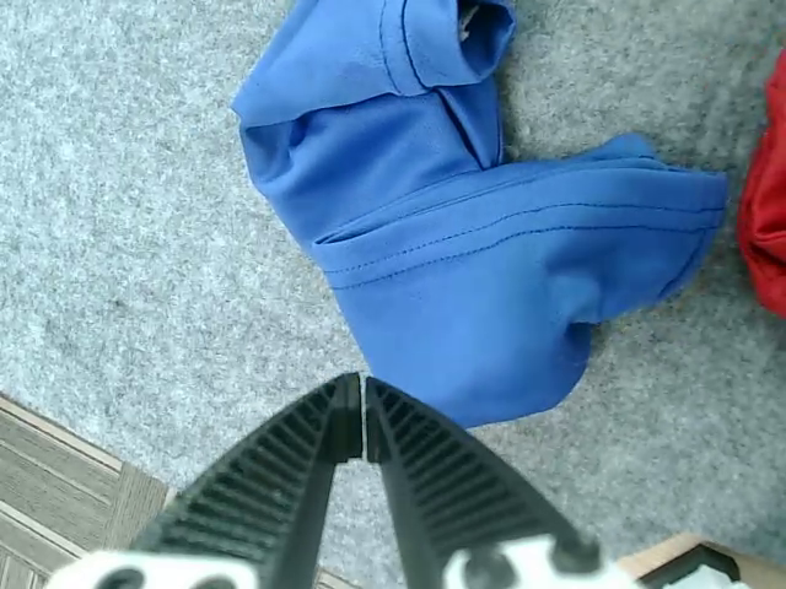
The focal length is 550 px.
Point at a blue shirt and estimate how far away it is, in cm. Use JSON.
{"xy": [490, 282], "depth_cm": 18.0}
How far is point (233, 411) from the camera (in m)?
0.27
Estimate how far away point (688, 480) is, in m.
0.21
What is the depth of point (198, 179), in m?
0.26
